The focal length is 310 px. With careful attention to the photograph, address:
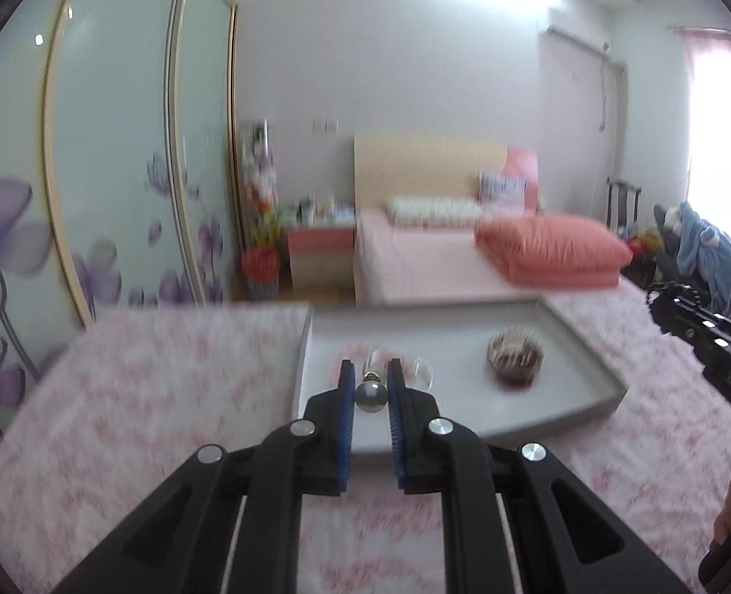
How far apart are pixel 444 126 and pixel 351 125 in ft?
2.277

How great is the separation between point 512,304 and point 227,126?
86.00 inches

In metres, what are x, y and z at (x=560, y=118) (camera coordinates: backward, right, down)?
(-1.915, 1.698, -1.566)

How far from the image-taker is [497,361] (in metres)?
0.306

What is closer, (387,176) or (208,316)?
(208,316)

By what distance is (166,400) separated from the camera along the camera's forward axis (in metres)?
0.262

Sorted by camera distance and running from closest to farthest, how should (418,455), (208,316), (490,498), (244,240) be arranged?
(490,498), (418,455), (208,316), (244,240)

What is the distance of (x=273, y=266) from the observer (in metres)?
1.933

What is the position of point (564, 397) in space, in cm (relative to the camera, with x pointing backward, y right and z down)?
(-26.1, 21.2, 10.8)

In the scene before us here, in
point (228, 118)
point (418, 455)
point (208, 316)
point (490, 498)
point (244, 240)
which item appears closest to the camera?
point (490, 498)

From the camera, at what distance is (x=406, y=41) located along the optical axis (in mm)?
1630

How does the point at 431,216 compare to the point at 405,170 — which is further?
the point at 405,170

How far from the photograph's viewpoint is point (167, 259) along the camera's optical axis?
120.5 cm

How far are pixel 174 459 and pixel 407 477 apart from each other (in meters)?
0.248

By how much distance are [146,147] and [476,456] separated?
1.459 metres

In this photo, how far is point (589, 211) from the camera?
7.658ft

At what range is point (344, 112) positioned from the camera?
6.174 feet

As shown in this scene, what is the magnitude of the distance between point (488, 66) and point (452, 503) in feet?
8.722

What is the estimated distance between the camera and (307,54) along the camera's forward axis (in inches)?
64.44

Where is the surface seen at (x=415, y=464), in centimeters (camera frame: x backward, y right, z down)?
(-6.6, 1.2, 4.1)

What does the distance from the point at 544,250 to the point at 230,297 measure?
1908mm

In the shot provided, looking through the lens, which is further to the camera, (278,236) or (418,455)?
(278,236)

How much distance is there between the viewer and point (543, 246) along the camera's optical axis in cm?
108.4
